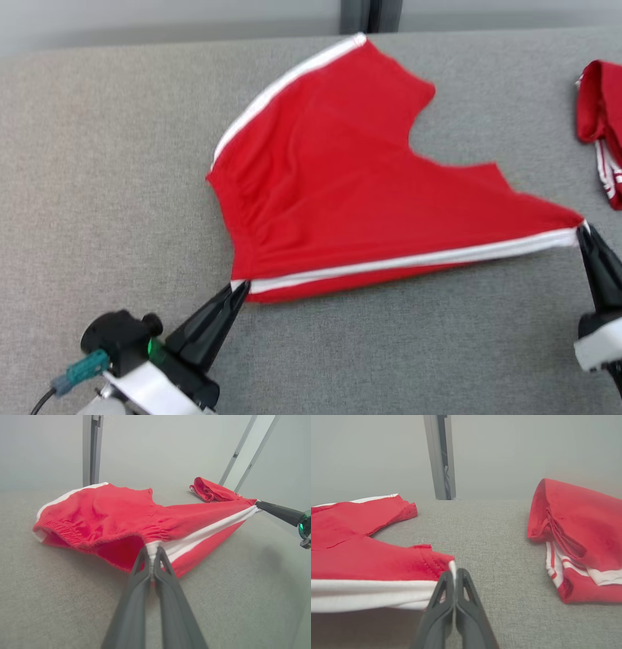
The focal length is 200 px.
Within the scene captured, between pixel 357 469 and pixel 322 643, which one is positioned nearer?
pixel 322 643

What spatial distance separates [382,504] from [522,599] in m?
0.254

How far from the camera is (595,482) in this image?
0.613m

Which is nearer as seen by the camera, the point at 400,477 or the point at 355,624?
the point at 355,624

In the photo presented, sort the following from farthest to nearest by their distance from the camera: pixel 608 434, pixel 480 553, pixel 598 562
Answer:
pixel 608 434 > pixel 480 553 > pixel 598 562

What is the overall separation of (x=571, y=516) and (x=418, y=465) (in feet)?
1.683

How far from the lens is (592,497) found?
0.839 ft

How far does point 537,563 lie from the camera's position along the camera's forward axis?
215 millimetres

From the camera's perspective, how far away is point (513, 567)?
0.689 feet

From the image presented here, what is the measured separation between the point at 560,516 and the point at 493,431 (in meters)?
0.421

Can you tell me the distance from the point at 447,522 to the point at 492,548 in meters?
0.088

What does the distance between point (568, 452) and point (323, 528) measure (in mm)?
596

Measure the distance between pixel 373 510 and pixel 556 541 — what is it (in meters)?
0.254

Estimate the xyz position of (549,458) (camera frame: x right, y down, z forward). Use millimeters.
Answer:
(226, -197, 593)

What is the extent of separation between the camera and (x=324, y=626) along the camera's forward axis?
154 mm

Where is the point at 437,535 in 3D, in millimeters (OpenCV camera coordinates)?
(-38, 5, 266)

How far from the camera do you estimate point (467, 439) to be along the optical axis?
0.589m

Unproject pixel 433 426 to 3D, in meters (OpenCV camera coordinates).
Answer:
(-0.091, -0.284, 0.584)

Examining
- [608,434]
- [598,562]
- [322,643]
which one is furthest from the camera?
[608,434]

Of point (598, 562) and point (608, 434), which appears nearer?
point (598, 562)

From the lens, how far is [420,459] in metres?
0.626

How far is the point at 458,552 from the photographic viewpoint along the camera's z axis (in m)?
0.233

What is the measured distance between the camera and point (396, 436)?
0.597m
